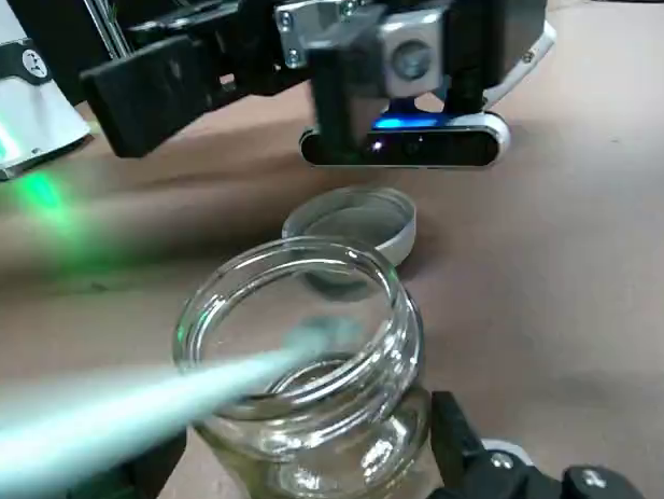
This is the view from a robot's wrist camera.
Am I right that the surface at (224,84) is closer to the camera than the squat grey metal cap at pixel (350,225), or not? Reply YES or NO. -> YES.
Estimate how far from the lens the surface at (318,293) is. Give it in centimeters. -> 23.9
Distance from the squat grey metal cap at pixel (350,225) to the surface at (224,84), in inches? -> 4.9
